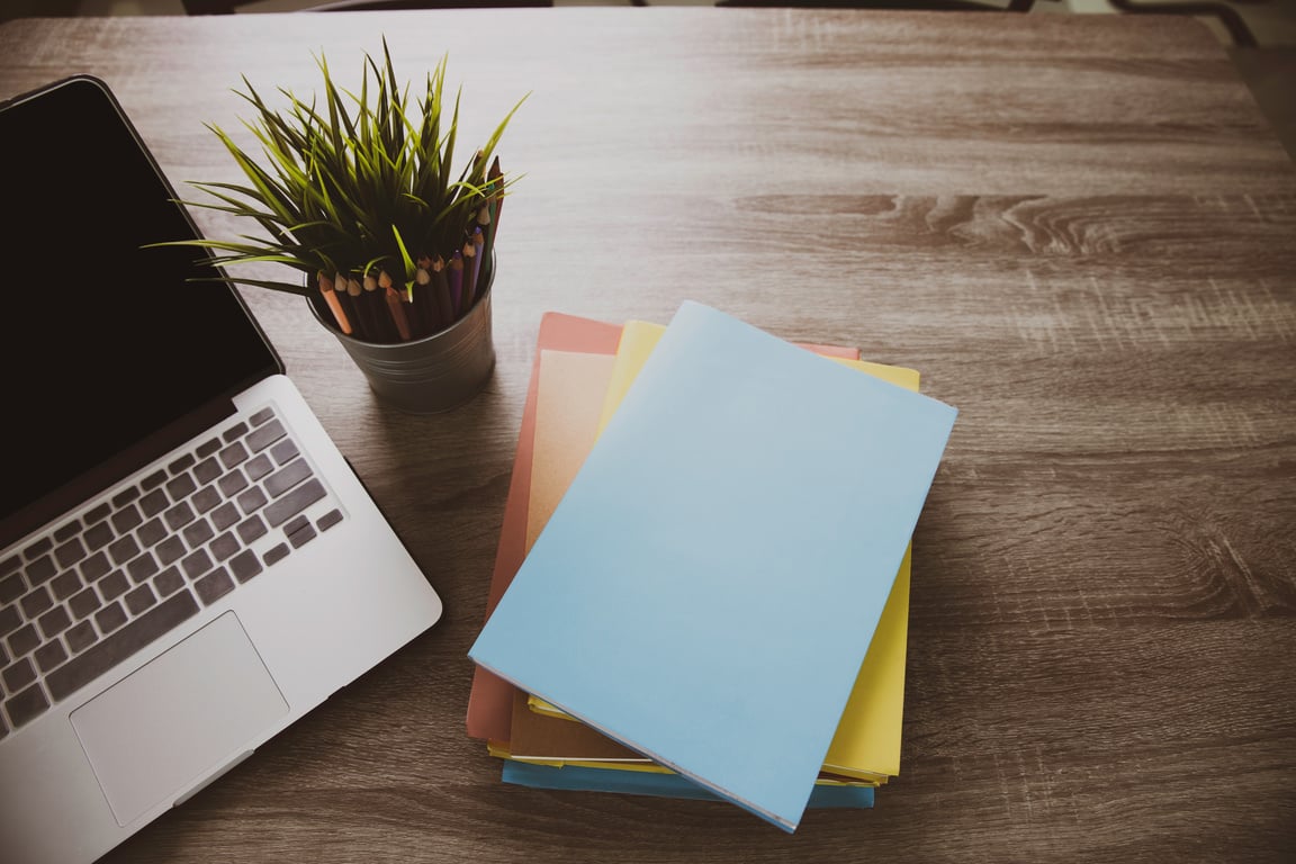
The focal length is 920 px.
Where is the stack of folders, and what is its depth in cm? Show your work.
Position in the image: (705, 566)
Endpoints: (658, 792), (756, 330)
Apparent size = √((756 − 658)² + (792 − 330)²) = 472 px
True size ≈ 27.2 cm
Depth = focal length × true size ÷ apparent size = 920 × 27.2 ÷ 472 = 53.0 cm
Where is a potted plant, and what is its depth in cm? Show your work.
Position in the image: (375, 225)
Endpoints: (245, 78), (470, 394)
Apparent size = √((470 − 245)² + (394 − 78)²) = 388 px
True size ≈ 20.7 cm
Depth = focal length × true size ÷ apparent size = 920 × 20.7 ÷ 388 = 49.1 cm
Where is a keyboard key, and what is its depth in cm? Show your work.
Position in the image: (120, 645)
Endpoints: (50, 691), (192, 599)
Apparent size = √((192 − 50)² + (691 − 599)²) = 169 px
True size ≈ 9.8 cm
Depth = focal length × true size ÷ apparent size = 920 × 9.8 ÷ 169 = 53.3 cm
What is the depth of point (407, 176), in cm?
47.3
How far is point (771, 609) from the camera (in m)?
0.518
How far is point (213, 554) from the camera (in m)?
0.552
